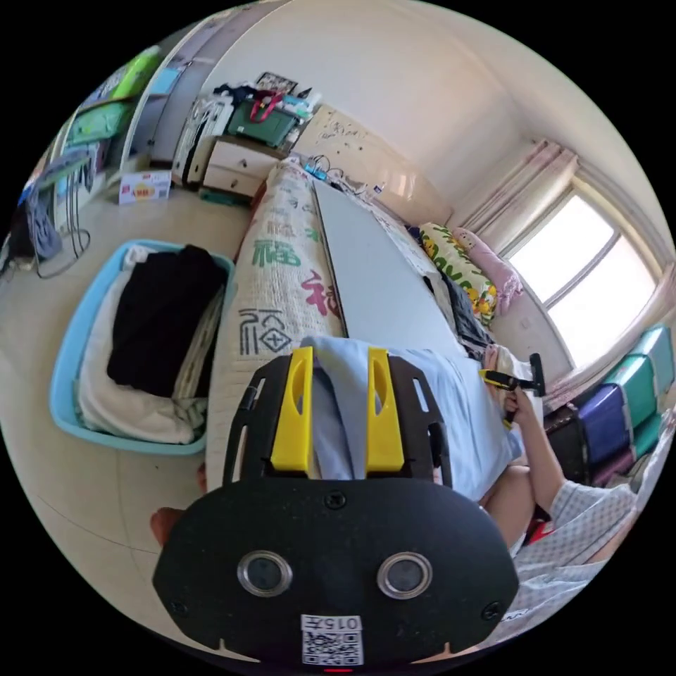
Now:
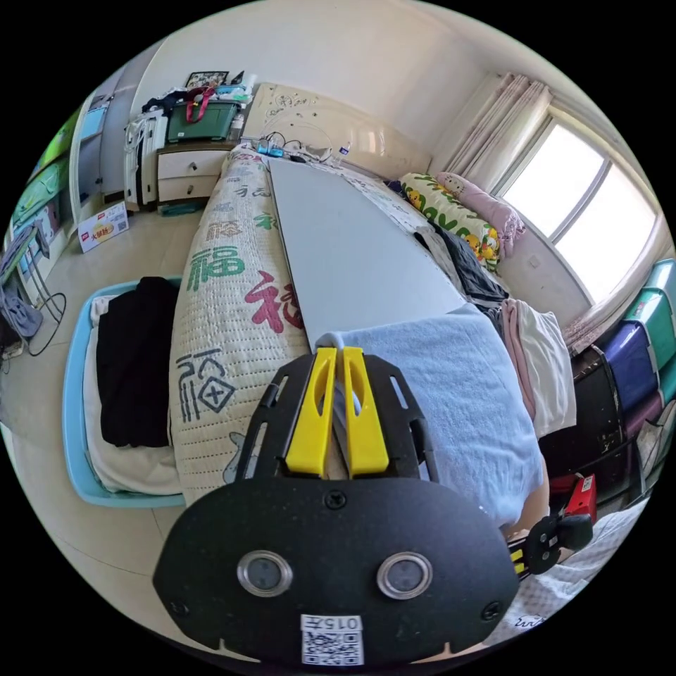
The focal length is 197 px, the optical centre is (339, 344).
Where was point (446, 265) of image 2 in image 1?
[445, 308]
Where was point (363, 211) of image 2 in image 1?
[386, 248]
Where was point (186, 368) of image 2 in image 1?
[250, 317]
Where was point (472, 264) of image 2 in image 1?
[467, 311]
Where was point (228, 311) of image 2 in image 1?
[289, 289]
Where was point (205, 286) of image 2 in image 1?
[271, 266]
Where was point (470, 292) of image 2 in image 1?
[461, 334]
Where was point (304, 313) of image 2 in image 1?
[344, 307]
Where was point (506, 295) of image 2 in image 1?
[492, 342]
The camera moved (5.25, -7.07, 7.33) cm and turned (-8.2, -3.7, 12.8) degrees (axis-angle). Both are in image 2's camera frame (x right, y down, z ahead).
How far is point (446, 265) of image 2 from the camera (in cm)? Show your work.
Match in image 1: (445, 308)
Lens distortion: too large to triangulate
Depth by eye ≈ 60.7 cm
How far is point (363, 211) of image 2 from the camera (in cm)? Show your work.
Match in image 1: (386, 248)
Lens distortion: too large to triangulate
Depth by eye ≈ 60.6 cm
